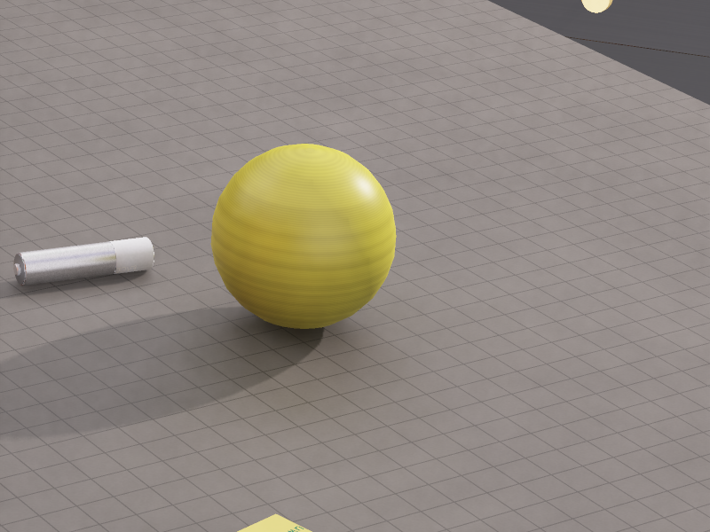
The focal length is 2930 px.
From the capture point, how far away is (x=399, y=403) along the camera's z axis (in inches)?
33.92

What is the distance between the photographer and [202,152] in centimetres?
103.7

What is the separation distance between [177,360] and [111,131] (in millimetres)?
191

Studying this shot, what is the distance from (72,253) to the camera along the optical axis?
0.92 meters

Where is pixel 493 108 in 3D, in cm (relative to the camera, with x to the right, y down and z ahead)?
(5.2, -5.9, 110.2)

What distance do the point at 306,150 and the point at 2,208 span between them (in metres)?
0.14

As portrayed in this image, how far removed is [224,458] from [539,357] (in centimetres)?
12.4

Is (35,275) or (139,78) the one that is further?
(139,78)

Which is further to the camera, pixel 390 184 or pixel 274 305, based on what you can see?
pixel 390 184

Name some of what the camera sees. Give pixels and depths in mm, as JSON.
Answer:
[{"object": "battery", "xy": [83, 261], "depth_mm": 921}]

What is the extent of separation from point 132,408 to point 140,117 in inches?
9.42

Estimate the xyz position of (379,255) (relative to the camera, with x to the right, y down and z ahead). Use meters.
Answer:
(0.007, -0.003, 0.884)

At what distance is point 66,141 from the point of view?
3.400 feet

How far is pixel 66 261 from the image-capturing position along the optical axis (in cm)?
91.9

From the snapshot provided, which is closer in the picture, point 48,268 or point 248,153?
point 48,268

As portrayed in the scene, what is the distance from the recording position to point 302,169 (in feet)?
2.88

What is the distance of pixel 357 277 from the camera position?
880 millimetres

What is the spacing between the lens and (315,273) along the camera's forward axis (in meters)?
0.87
